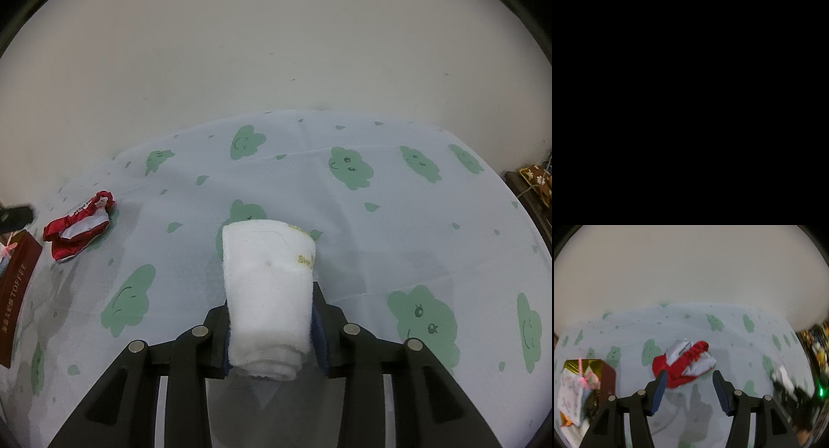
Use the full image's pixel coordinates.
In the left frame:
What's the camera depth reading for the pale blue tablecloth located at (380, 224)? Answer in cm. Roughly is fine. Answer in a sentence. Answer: It's 15 centimetres away.
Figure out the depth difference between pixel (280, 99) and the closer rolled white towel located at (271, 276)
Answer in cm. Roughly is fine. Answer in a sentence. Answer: The gap is 19 centimetres.
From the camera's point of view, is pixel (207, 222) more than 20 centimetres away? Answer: No.
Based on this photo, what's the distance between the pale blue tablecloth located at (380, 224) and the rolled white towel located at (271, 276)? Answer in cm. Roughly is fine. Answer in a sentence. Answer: The distance is about 10 centimetres.
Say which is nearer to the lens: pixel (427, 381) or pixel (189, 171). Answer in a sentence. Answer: Pixel (427, 381) is nearer the lens.
